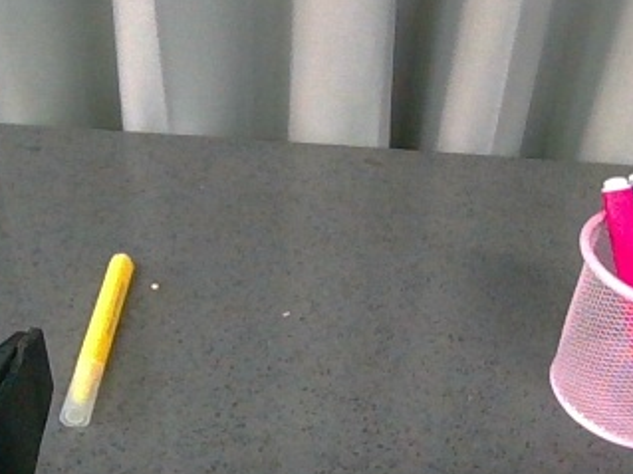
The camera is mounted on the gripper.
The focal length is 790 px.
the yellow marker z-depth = 44.7 centimetres.
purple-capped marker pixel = Not found.
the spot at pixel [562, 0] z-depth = 62.9 centimetres.
